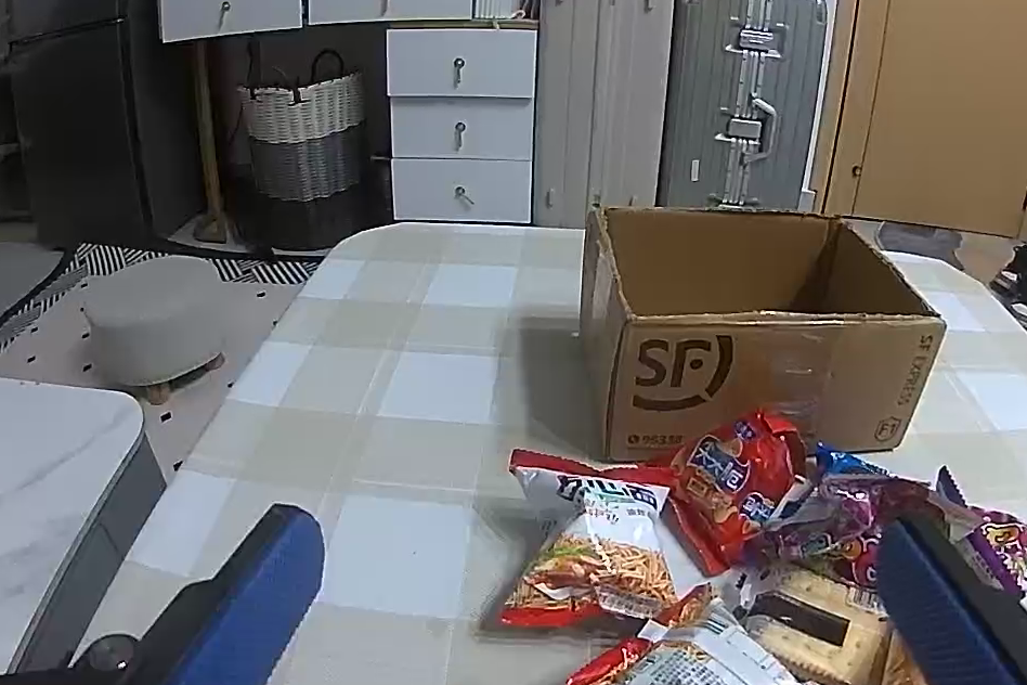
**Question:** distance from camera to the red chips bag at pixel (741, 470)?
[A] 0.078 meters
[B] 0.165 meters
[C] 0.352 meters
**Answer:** [C]

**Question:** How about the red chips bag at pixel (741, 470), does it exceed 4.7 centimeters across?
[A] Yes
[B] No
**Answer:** [A]

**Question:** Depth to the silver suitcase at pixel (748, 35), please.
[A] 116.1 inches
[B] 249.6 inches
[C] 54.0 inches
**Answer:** [C]

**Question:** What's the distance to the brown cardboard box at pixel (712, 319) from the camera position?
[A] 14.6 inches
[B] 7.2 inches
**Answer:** [A]

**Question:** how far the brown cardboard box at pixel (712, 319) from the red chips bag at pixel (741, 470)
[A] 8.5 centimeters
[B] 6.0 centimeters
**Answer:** [A]

